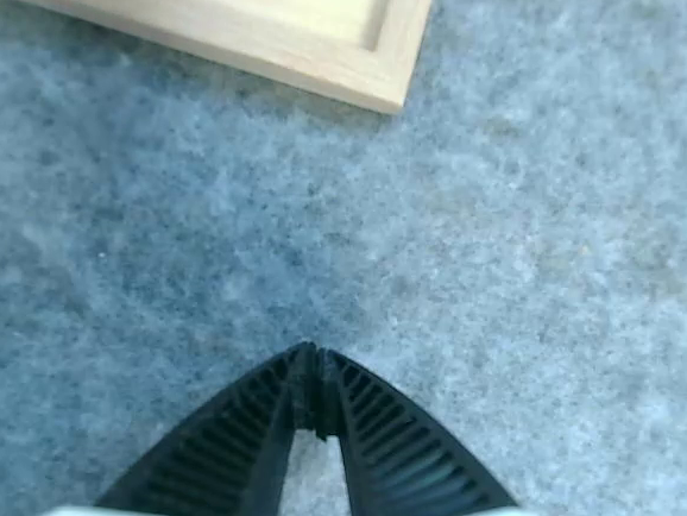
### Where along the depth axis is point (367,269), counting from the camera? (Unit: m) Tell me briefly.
Point (367,269) lies at roughly 0.128 m from the camera.

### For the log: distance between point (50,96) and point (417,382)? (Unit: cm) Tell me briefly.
A string stretched from point (50,96) to point (417,382) would measure 10.7 cm.

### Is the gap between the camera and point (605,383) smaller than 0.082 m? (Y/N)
N.

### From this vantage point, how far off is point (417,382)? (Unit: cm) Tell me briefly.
Looking through the camera, point (417,382) is about 12.9 cm away.

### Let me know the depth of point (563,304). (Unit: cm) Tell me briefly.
From the lens, point (563,304) is about 13.3 cm away.

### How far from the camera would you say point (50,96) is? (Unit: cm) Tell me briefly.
The distance from the camera to point (50,96) is 12.2 cm.

